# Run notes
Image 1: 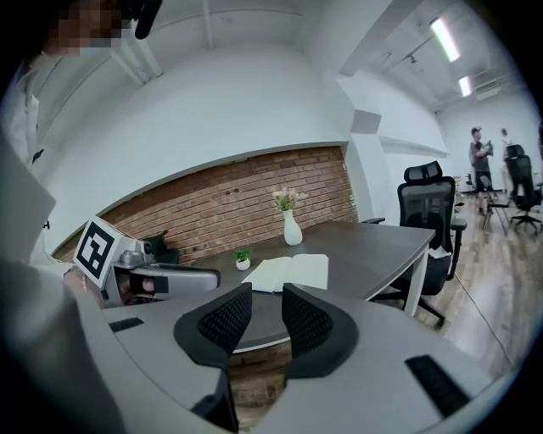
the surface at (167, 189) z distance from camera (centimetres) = 86.3
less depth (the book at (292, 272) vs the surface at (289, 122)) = book at (292, 272)
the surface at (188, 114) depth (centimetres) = 73.7
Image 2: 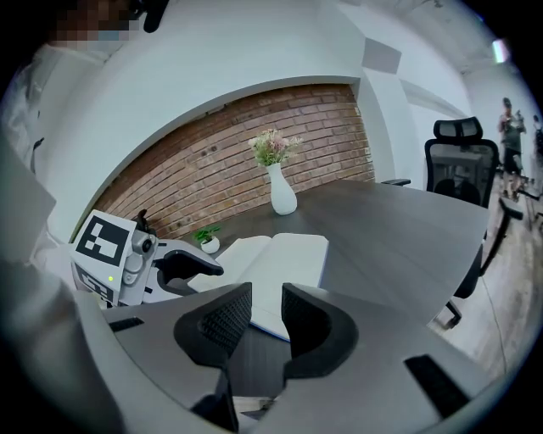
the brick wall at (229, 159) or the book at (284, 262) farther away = brick wall
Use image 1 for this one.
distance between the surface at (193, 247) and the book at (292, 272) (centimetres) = 84.1
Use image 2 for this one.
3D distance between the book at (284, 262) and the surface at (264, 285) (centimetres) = 5.8
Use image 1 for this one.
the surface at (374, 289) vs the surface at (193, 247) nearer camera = surface at (374, 289)
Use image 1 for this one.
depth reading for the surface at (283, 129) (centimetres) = 85.5
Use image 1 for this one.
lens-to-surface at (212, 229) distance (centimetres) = 93.3
